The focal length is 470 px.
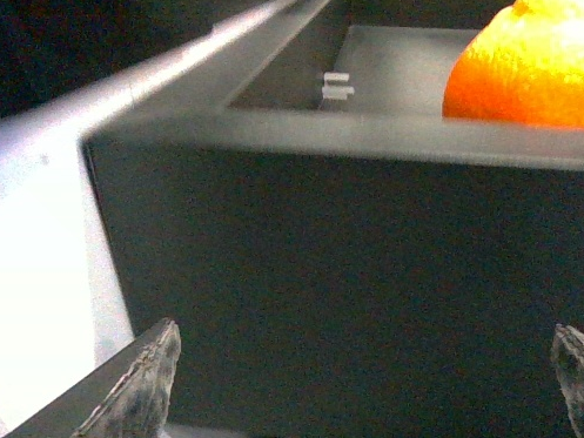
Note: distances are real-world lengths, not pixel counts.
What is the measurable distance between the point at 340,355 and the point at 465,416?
59 millimetres

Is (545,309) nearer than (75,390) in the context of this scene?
No

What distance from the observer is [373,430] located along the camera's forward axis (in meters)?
0.196

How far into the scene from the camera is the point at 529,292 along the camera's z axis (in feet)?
0.498

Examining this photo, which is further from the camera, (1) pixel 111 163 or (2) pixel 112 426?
(1) pixel 111 163

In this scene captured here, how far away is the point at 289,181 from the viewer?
14.8 centimetres

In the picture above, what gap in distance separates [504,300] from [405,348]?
4.0 centimetres

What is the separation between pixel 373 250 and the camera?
0.506 ft

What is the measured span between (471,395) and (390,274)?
0.066 meters

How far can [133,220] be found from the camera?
0.553 feet

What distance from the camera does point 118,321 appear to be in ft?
0.624

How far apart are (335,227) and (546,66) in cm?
10.1

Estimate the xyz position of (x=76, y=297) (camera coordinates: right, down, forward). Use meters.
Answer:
(-0.078, 0.029, 0.174)

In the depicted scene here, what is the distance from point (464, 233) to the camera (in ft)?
0.479

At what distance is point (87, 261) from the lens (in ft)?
0.582

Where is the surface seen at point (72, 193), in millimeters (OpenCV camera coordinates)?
(-74, -9, 164)

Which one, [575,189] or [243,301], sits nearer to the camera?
[575,189]

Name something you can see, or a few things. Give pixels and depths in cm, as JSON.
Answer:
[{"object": "shelf", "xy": [394, 270], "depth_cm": 15.7}]
